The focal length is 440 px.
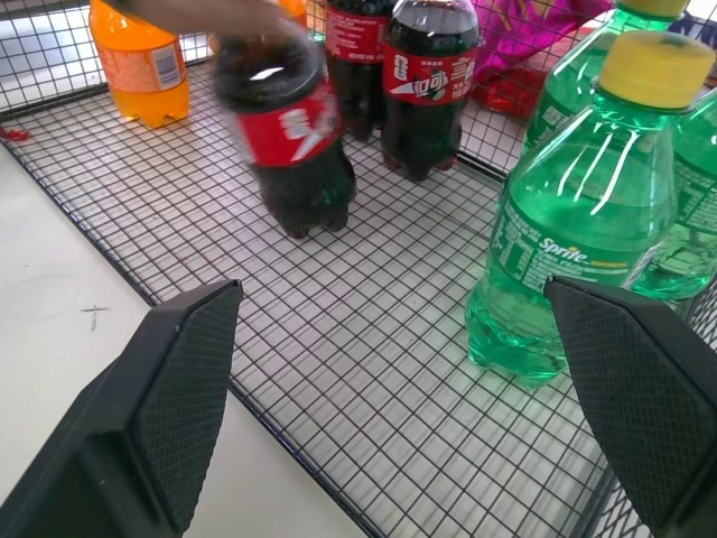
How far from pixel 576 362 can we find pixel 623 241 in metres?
0.089

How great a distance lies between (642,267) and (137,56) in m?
0.353

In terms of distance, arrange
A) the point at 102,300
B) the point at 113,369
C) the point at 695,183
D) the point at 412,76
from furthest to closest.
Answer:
the point at 412,76 → the point at 102,300 → the point at 695,183 → the point at 113,369

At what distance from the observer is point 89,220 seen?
0.291 m

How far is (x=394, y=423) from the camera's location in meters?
0.210

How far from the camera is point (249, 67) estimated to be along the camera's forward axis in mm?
218

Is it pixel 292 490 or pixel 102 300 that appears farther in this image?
pixel 102 300

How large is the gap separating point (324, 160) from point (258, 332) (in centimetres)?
10.3

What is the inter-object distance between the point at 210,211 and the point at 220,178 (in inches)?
1.50

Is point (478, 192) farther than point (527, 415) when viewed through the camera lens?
Yes

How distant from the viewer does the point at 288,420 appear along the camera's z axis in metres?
0.206

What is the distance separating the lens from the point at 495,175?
0.357m

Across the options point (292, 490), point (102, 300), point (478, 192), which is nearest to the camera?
point (292, 490)

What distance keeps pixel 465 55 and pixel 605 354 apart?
24.5 cm

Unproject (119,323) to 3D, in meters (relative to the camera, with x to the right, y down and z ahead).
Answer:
(-0.126, 0.030, 0.236)

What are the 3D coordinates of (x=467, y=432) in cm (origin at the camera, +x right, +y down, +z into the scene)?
(5.3, 7.8, 21.0)

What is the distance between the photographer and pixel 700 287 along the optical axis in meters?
0.261

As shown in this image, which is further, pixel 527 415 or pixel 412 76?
pixel 412 76

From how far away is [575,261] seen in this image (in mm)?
163

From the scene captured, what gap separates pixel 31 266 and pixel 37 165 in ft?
0.361

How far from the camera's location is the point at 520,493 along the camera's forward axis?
0.190 m

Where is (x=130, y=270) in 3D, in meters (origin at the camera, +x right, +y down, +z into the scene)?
(-0.133, 0.002, 0.262)

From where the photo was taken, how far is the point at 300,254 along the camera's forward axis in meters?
0.280
